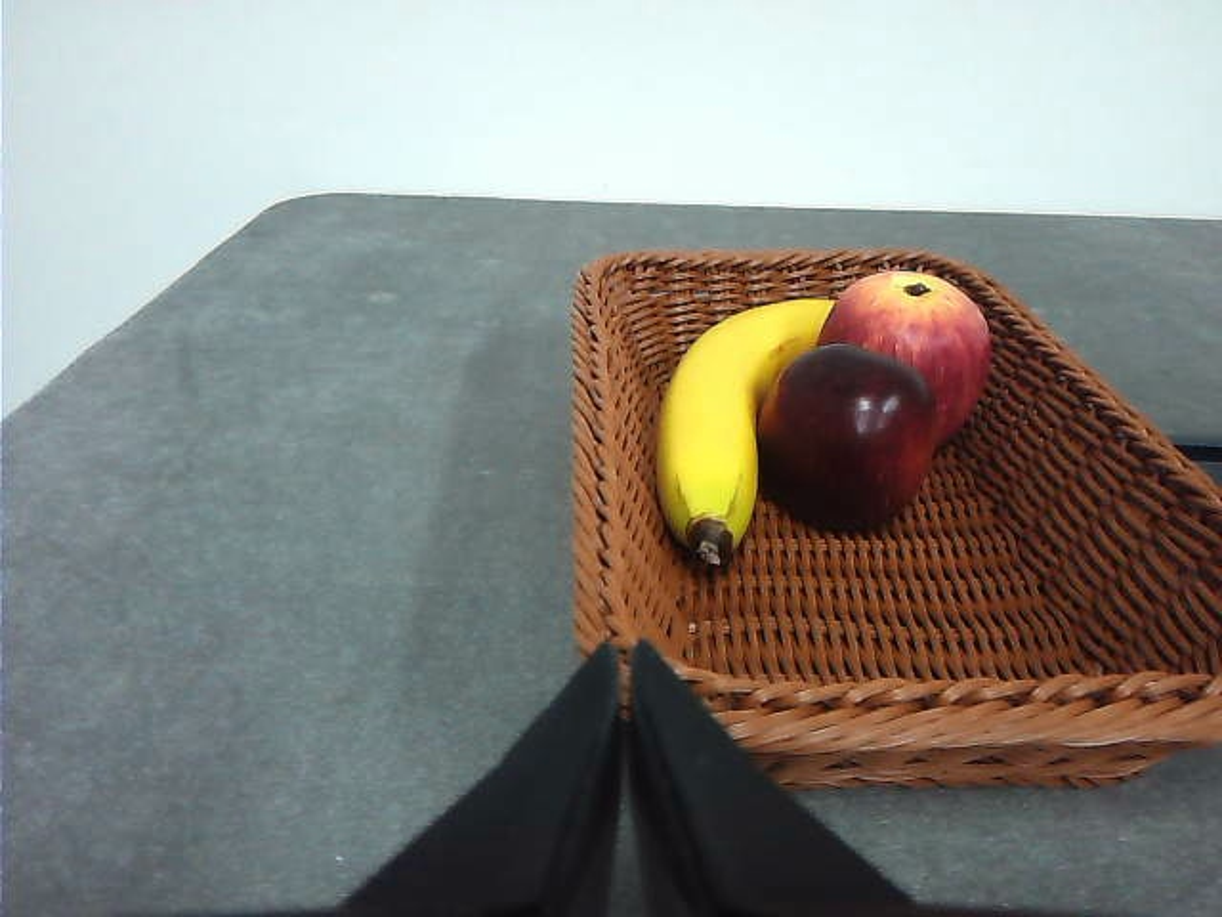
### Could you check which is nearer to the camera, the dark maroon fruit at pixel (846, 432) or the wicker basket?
the wicker basket

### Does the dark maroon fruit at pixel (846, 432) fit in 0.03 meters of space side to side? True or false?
false

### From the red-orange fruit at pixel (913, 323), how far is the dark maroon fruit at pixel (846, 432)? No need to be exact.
0.07 meters

